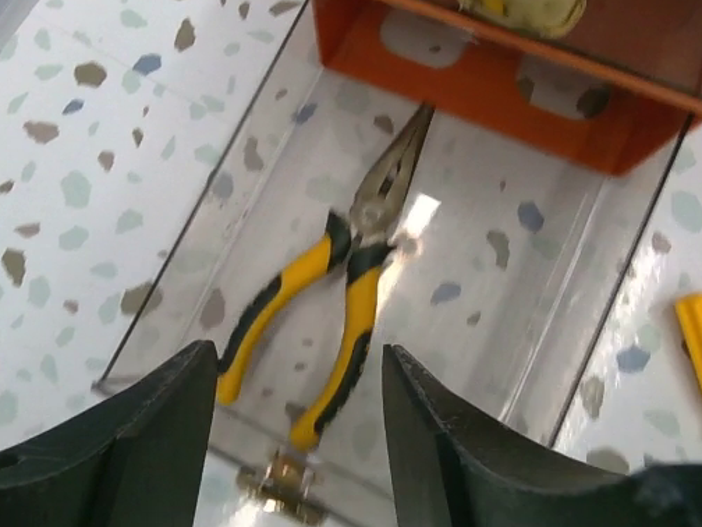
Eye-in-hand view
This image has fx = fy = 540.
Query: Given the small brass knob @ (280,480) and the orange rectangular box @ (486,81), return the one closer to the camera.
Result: small brass knob
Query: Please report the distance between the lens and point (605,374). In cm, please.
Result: 25.7
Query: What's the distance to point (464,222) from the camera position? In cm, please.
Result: 27.2
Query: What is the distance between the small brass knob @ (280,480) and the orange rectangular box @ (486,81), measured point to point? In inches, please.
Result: 8.6
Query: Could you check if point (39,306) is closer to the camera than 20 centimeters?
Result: no
